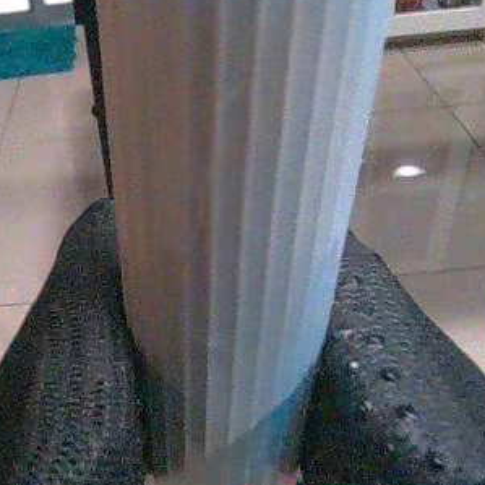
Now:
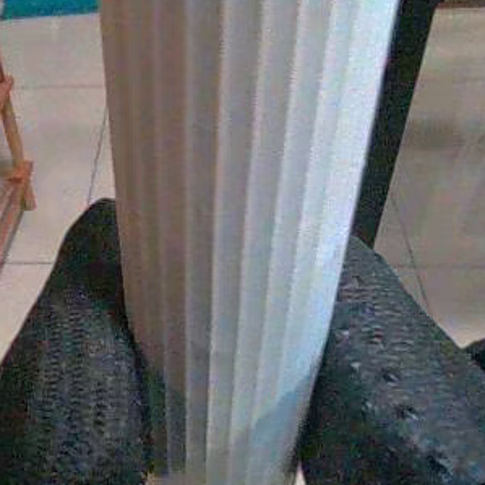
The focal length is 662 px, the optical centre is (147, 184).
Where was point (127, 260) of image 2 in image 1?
on the gripper
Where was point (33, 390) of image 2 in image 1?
on the gripper
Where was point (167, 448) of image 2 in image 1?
on the gripper
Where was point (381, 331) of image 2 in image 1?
on the gripper
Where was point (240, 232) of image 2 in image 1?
moved
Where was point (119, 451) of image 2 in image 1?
on the gripper
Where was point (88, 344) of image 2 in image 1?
on the gripper
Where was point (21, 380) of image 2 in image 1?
on the gripper
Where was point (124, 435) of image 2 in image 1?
on the gripper
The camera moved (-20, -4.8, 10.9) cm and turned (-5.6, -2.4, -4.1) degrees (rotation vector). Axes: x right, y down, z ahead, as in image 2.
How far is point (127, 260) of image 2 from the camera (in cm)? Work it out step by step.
Match in image 1: it moves with the camera, so can't triangulate
Depth ≈ 6.4 cm
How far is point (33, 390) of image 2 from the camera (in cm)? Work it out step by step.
Match in image 1: it moves with the camera, so can't triangulate
Depth ≈ 6.1 cm
